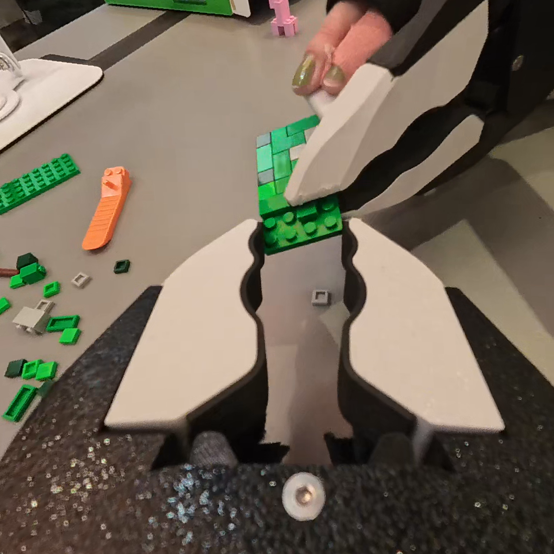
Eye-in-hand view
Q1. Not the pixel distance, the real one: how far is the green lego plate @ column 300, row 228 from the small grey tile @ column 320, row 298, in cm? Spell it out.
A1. Six centimetres.

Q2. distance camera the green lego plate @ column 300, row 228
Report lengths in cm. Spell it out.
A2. Fourteen centimetres.

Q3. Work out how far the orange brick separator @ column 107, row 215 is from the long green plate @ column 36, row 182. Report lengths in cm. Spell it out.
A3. Nine centimetres.

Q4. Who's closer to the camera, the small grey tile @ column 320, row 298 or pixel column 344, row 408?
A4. Pixel column 344, row 408.

